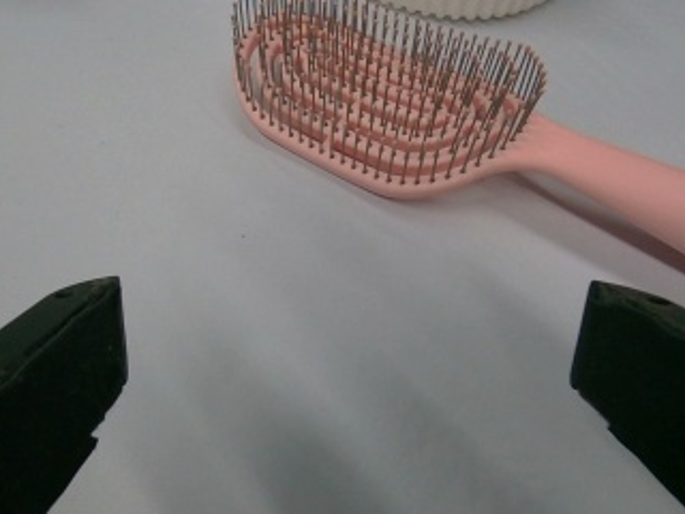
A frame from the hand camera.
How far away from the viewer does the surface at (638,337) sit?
0.078 m

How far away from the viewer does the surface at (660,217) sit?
0.148 m

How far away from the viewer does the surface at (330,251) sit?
0.160 m

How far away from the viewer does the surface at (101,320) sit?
0.074 m

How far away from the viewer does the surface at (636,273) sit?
0.158 m

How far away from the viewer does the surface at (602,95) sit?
0.203 m

